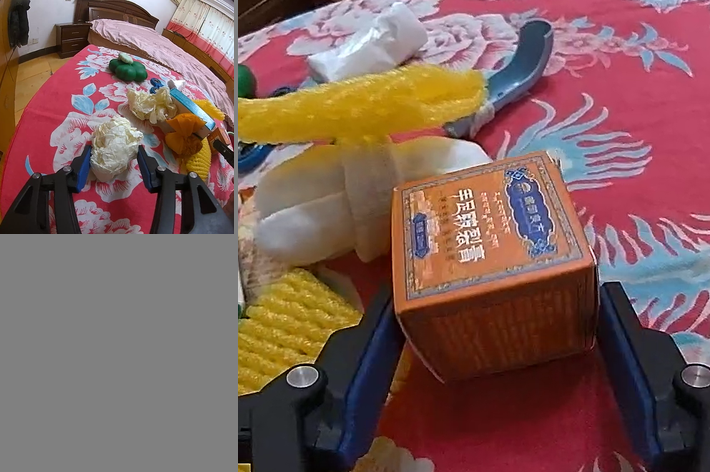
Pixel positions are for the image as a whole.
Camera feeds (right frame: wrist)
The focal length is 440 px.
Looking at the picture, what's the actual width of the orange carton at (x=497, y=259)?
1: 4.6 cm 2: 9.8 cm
1
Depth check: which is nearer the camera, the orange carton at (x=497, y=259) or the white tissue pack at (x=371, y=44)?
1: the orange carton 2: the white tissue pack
1
